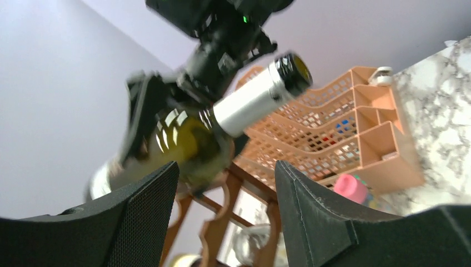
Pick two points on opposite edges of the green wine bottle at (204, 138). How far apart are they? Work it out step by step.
Real size ≈ 6.6 cm
Edges: (178, 108), (228, 166)
Size in pixels = sqrt((228 - 178)^2 + (166 - 108)^2) = 77 px
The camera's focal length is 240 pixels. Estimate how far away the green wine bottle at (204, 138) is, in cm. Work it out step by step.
Depth = focal length * real size / size in pixels = 240 * 6.6 / 77 = 20.6 cm
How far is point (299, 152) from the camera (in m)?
0.550
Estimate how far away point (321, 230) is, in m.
0.072
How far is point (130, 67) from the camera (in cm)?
80.6
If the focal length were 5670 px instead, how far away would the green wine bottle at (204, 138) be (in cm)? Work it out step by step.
Depth = focal length * real size / size in pixels = 5670 * 6.6 / 77 = 486.0 cm
